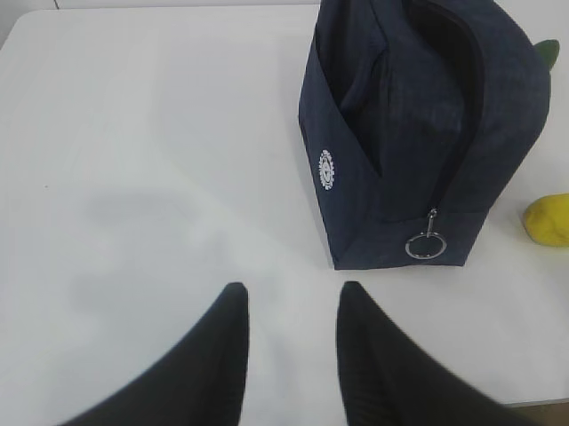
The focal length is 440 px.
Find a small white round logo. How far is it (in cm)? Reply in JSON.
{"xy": [325, 168], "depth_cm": 36.1}
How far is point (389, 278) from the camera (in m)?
0.371
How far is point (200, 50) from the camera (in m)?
0.565
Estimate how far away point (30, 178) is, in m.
0.425
